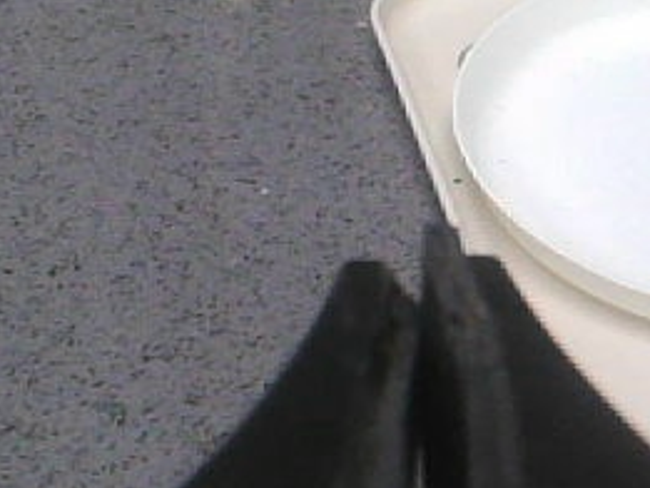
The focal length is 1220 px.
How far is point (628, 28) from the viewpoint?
45.1 cm

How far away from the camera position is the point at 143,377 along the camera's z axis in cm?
35.3

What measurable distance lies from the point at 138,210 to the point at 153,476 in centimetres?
10.4

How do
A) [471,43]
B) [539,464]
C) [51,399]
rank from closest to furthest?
[539,464], [51,399], [471,43]

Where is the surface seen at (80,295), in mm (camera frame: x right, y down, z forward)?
(-72, 14, 379)

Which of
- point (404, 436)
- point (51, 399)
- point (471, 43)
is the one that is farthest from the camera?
point (471, 43)

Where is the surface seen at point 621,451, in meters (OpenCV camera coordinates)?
(0.020, 0.014, 0.084)

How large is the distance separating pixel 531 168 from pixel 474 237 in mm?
37

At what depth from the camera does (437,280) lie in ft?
0.376

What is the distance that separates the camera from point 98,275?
38.4 centimetres

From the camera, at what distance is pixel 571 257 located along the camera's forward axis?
35.6cm

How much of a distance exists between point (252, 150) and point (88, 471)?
5.19 inches

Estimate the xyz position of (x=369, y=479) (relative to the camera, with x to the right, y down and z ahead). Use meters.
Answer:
(0.003, 0.015, 0.083)

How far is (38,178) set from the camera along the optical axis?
42.0 cm

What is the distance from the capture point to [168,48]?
1.552ft

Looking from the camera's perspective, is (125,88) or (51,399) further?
(125,88)

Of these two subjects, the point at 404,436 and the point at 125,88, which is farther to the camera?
the point at 125,88

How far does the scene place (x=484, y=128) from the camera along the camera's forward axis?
1.355 feet

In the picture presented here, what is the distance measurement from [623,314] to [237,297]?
0.113 metres

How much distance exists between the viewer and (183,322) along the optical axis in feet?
1.204

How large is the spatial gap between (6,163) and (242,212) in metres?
0.089

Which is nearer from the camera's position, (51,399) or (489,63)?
(51,399)
